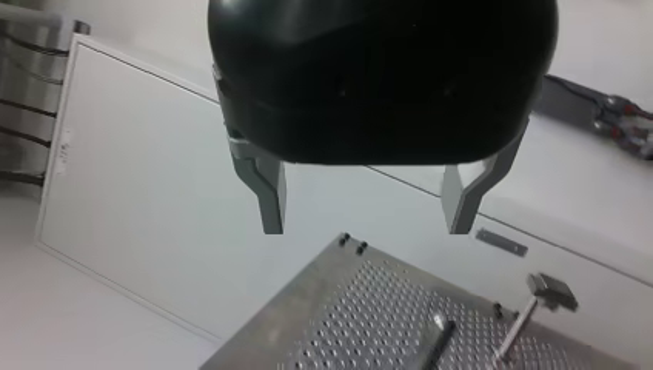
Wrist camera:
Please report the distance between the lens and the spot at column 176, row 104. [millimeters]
1292 millimeters

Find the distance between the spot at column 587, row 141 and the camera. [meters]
1.276 meters

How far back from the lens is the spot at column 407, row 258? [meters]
1.185 meters

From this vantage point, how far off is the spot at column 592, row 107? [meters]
1.256 meters

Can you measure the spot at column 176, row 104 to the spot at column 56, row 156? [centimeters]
48.1 centimeters

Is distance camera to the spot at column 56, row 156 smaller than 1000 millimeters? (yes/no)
No

